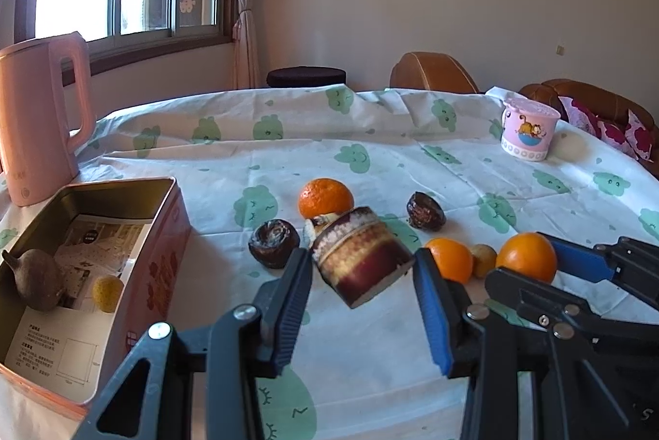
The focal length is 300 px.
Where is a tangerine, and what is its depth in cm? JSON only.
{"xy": [323, 196], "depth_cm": 23.7}
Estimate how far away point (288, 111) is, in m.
0.417
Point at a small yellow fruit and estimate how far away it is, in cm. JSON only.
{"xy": [484, 255], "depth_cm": 19.8}
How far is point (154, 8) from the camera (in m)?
1.186
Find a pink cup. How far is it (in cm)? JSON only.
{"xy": [527, 121], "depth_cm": 40.1}
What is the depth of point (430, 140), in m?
0.455
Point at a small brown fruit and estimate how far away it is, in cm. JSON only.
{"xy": [425, 213], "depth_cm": 24.0}
